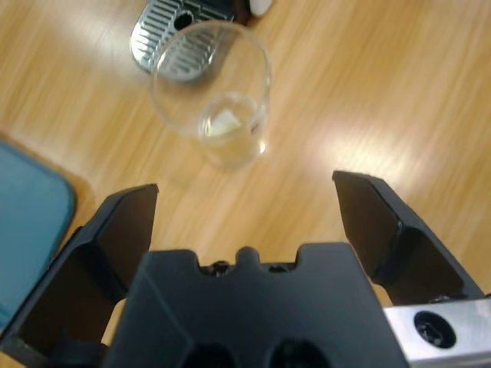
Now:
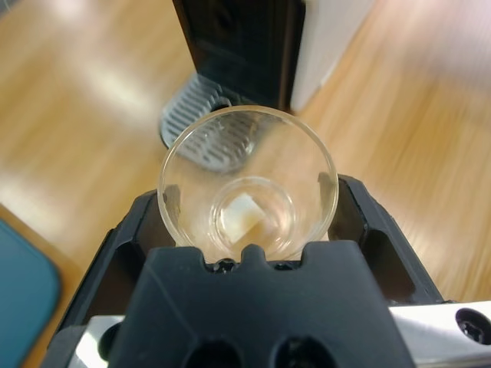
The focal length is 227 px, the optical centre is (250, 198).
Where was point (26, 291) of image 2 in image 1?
[48, 203]
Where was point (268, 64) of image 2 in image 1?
out of view
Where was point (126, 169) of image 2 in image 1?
[110, 94]
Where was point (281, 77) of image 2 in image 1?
out of view
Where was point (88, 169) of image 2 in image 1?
[78, 98]
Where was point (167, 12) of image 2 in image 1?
out of view
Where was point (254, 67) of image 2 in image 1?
out of view
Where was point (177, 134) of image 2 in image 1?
[147, 52]
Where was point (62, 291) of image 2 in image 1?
[76, 201]
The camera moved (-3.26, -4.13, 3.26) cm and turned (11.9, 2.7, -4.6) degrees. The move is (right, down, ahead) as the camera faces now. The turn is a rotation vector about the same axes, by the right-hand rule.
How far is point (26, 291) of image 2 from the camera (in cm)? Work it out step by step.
In image 1: (48, 203)
Lens distortion: too large to triangulate
Estimated depth ≈ 17.7 cm
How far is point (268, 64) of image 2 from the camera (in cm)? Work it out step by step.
In image 1: out of view, so can't triangulate
Estimated depth ≈ 15.3 cm
